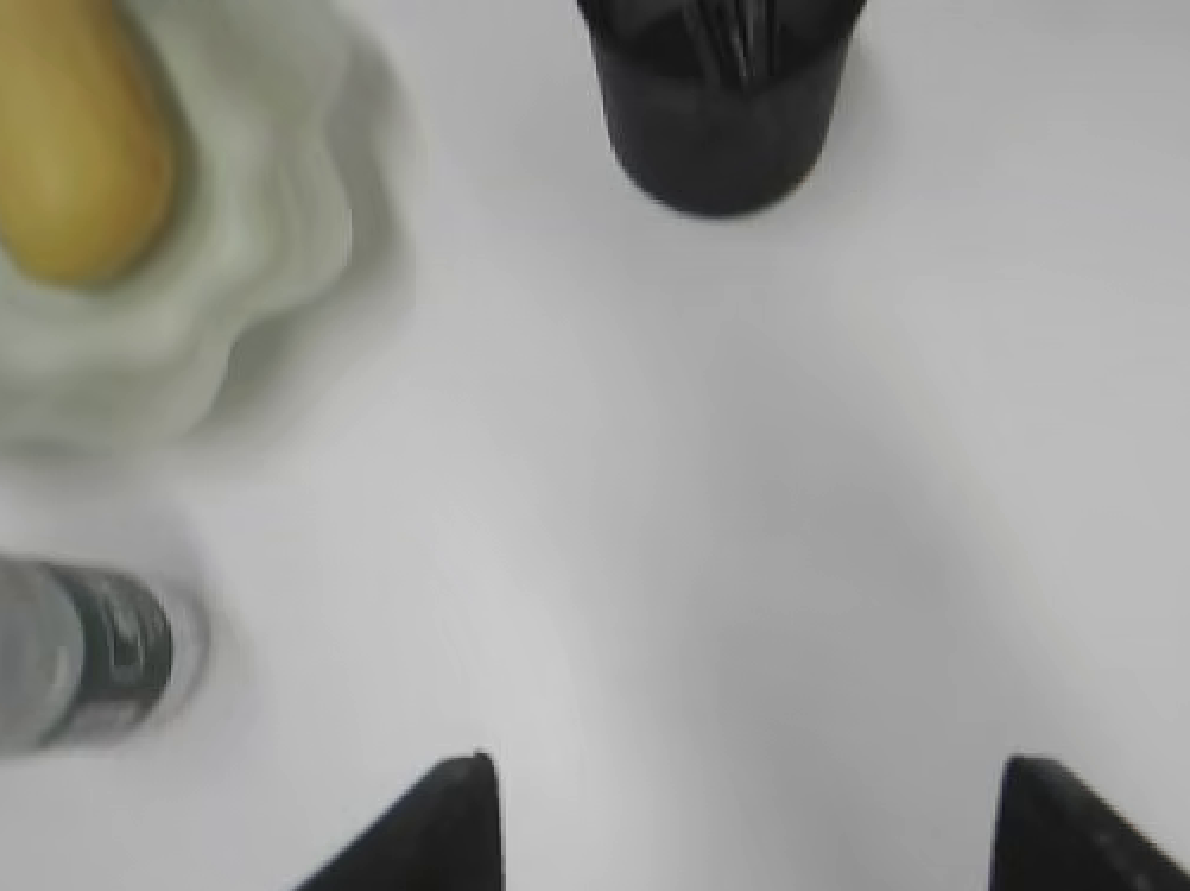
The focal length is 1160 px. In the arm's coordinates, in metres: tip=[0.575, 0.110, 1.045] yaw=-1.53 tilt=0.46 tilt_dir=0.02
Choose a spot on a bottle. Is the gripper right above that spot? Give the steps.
Bottle: at (79, 654)
Spot straight below the gripper: (721, 694)
Error right in the picture ≈ -0.166 m
Error up in the picture ≈ 0.014 m
Picture right, in the arm's axes = (cos(yaw), sin(yaw)) = (cos(-1.53), sin(-1.53)) = (0.041, -0.999)
Picture up, in the arm's axes = (-sin(yaw), cos(yaw)) = (0.999, 0.041)
Move = error right × picture right + error up × picture up = -0.166 × (0.041, -0.999) + 0.014 × (0.999, 0.041) = (0.007, 0.166) m
Target = tip + move = (0.575, 0.110) + (0.007, 0.166) = (0.582, 0.276) m
Distance to move = √(0.007² + 0.166²) = 0.166 m
Lined up (within 0.02 m)? 0.166 ≥ 0.02, so no
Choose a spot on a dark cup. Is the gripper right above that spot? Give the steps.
Dark cup: at (711, 148)
Spot straight below the gripper: (721, 694)
Error right in the picture ≈ -0.004 m
Error up in the picture ≈ 0.164 m
Picture right, in the arm's axes = (cos(yaw), sin(yaw)) = (cos(-1.53), sin(-1.53)) = (0.041, -0.999)
Picture up, in the arm's axes = (-sin(yaw), cos(yaw)) = (0.999, 0.041)
Move = error right × picture right + error up × picture up = -0.004 × (0.041, -0.999) + 0.164 × (0.999, 0.041) = (0.164, 0.011) m
Target = tip + move = (0.575, 0.110) + (0.164, 0.011) = (0.739, 0.121) m
Distance to move = √(0.164² + 0.011²) = 0.164 m
Lined up (within 0.02 m)? 0.164 ≥ 0.02, so no
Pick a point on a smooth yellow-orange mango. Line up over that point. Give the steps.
Smooth yellow-orange mango: at (67, 143)
Spot straight below the gripper: (721, 694)
Error right in the picture ≈ -0.197 m
Error up in the picture ≈ 0.165 m
Picture right, in the arm's axes = (cos(yaw), sin(yaw)) = (cos(-1.53), sin(-1.53)) = (0.041, -0.999)
Picture up, in the arm's axes = (-sin(yaw), cos(yaw)) = (0.999, 0.041)
Move = error right × picture right + error up × picture up = -0.197 × (0.041, -0.999) + 0.165 × (0.999, 0.041) = (0.157, 0.204) m
Target = tip + move = (0.575, 0.110) + (0.157, 0.204) = (0.732, 0.314) m
Distance to move = √(0.157² + 0.204²) = 0.257 m
Lined up to begin with (within 0.02 m)? 0.257 ≥ 0.02, so no
